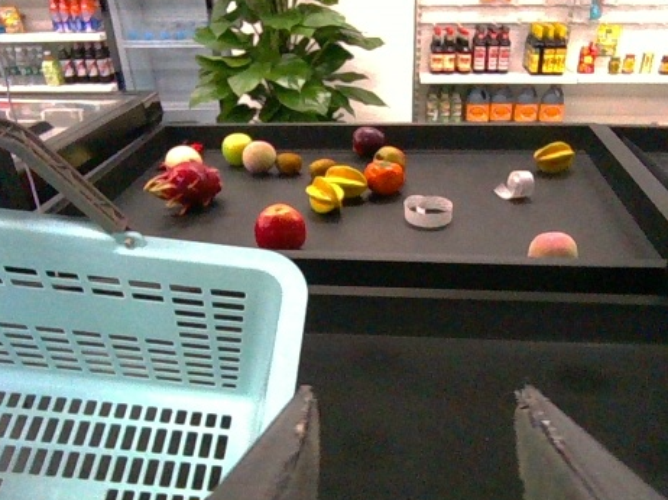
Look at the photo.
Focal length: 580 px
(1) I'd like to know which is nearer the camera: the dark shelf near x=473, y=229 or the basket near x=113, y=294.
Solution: basket
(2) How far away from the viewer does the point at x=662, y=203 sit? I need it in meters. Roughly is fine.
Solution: 1.05
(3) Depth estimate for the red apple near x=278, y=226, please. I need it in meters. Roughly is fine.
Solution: 1.03
